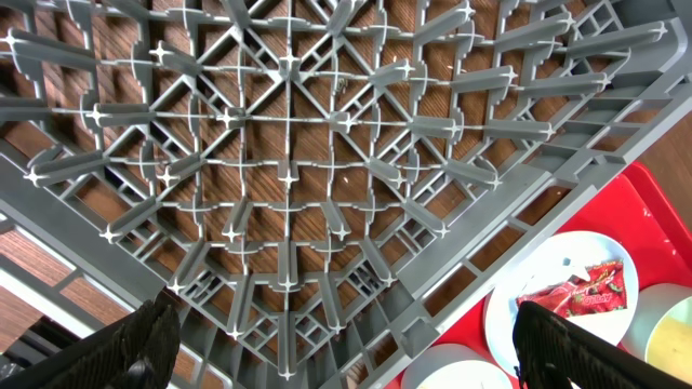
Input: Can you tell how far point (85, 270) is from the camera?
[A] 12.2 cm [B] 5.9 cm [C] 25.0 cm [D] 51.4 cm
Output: C
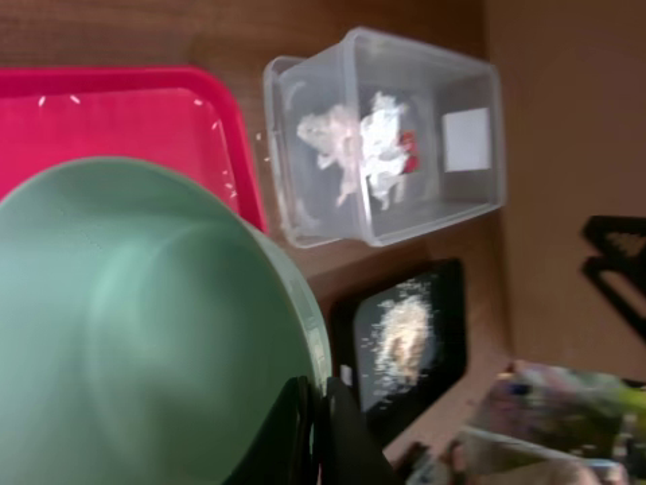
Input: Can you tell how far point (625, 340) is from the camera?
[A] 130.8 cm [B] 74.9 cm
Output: B
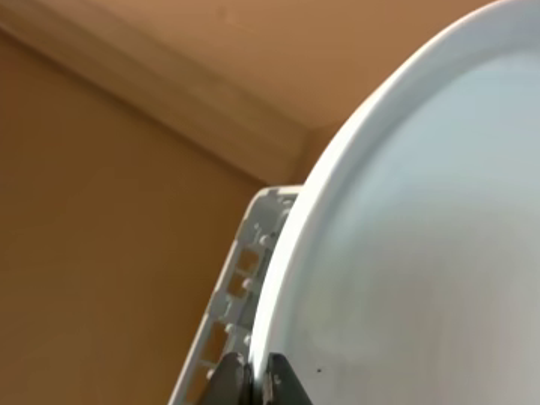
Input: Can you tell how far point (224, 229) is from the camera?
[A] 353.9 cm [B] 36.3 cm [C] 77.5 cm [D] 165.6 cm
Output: C
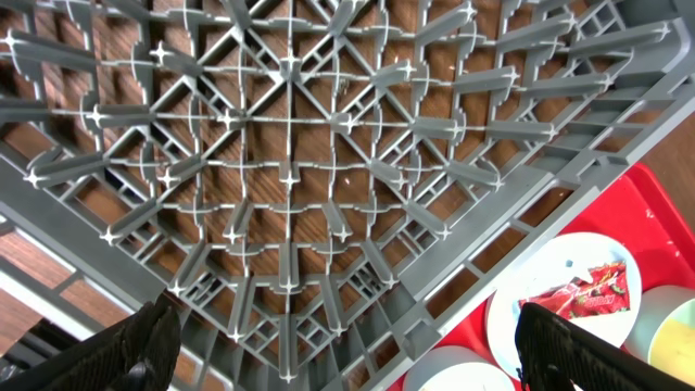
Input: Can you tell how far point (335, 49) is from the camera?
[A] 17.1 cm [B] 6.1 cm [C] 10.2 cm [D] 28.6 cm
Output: D
